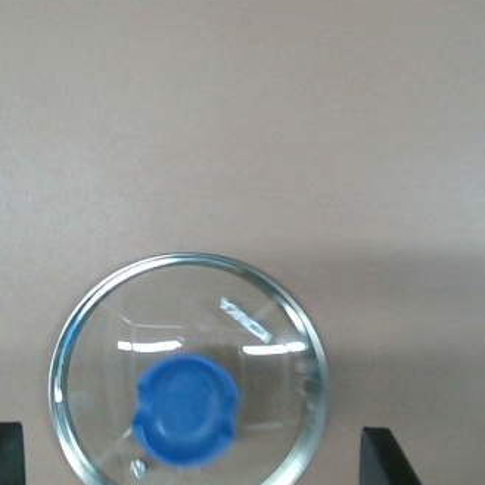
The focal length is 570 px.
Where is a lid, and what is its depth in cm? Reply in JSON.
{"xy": [189, 363], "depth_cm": 30.9}
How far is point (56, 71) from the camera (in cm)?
36.1
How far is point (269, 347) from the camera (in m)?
0.361
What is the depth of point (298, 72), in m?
0.364
